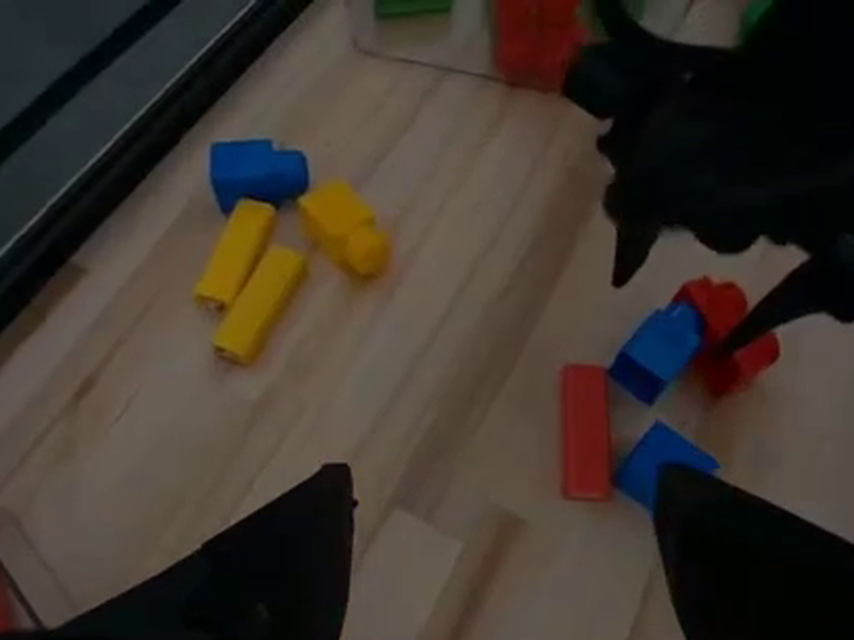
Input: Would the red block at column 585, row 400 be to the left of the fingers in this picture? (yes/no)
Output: No
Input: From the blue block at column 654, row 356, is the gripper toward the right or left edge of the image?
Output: Left
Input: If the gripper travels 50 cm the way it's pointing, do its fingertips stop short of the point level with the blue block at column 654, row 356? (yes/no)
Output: No
